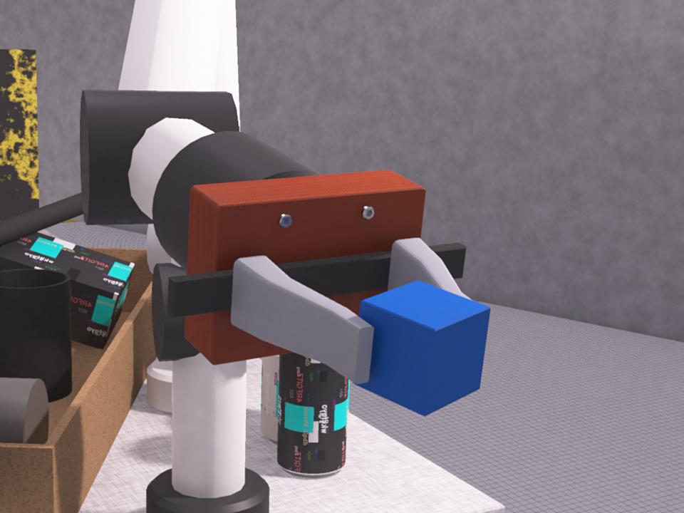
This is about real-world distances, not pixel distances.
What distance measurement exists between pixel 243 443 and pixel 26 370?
0.31 m

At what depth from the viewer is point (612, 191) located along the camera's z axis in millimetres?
3983

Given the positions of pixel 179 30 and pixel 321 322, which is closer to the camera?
pixel 321 322

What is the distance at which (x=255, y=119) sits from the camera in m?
4.87

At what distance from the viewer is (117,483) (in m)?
0.88

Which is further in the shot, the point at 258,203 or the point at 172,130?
the point at 172,130

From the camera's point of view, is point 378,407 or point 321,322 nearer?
point 321,322

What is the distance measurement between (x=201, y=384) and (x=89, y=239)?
4.57m

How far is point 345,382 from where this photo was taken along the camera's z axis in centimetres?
89.9

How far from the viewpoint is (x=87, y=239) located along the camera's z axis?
5220 mm

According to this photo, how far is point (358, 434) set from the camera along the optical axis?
0.99 meters

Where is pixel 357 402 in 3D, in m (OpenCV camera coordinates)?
(0.042, 0.395, 3.227)

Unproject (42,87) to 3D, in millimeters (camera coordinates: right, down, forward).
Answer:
(-1416, -797, 5628)

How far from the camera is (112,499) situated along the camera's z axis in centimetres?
85.1

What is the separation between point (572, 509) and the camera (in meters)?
2.58

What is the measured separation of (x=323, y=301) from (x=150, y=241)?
0.64 metres

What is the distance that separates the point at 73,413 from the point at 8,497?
7.7cm
